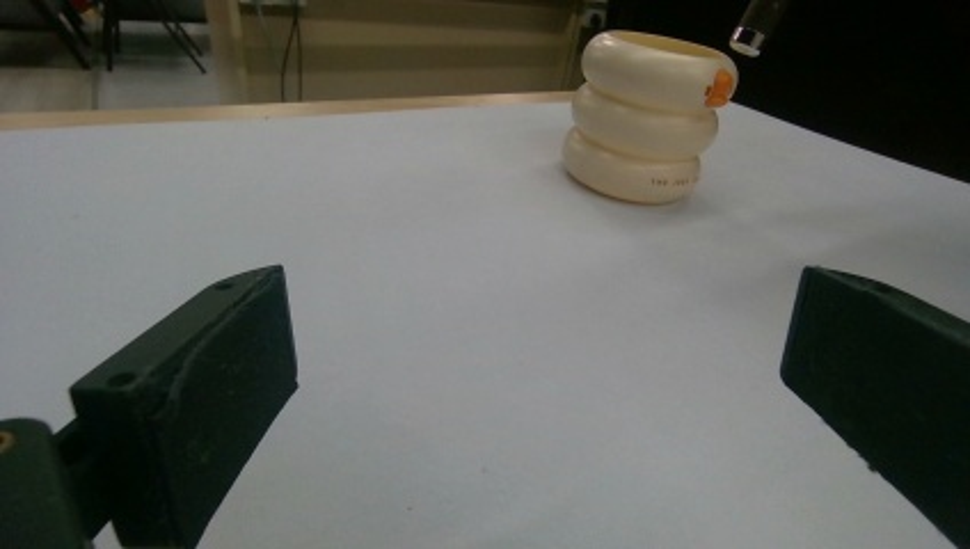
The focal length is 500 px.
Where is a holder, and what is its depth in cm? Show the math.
Location: (646, 117)
Endpoints: (572, 103), (717, 134)
Span in pixels = sqrt((717 - 572)^2 + (134 - 103)^2) = 148 px
Physical span ≈ 9.9 cm
Depth = focal length * physical span / span in pixels = 500 * 9.9 / 148 = 33.4 cm
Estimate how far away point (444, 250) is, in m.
0.265
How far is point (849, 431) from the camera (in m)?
0.081
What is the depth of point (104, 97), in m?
2.238
